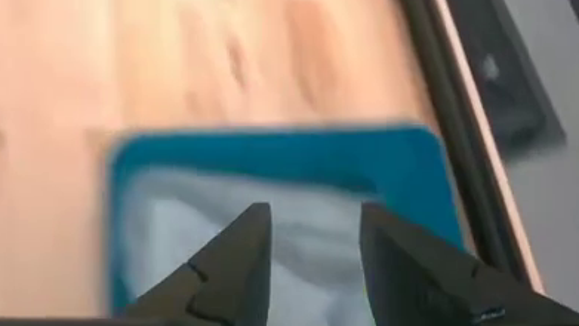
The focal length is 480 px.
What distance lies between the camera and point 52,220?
0.891 feet

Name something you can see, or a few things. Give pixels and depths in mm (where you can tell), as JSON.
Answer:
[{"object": "teal bin", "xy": [268, 145], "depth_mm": 267}, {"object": "grey towel", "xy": [178, 255]}]

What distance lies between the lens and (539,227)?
141.3 cm

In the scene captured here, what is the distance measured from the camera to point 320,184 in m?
0.293

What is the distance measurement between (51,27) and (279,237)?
20.1 cm

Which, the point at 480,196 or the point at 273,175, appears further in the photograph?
the point at 480,196

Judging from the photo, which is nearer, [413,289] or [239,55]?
[413,289]

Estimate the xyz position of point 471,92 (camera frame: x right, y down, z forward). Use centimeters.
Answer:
(13.9, -5.4, 37.0)

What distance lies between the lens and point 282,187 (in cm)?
27.6

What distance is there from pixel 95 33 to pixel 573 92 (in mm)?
1697

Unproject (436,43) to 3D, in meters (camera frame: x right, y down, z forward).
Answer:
(0.115, -0.094, 0.377)

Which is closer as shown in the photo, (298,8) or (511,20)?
(298,8)

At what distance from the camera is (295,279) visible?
26.6 cm

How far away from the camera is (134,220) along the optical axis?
9.29 inches

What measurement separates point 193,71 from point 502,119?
1.812 feet

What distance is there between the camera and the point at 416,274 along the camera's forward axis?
0.076 metres

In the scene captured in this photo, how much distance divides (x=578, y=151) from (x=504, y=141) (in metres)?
1.017

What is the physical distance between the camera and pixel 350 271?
0.273 m
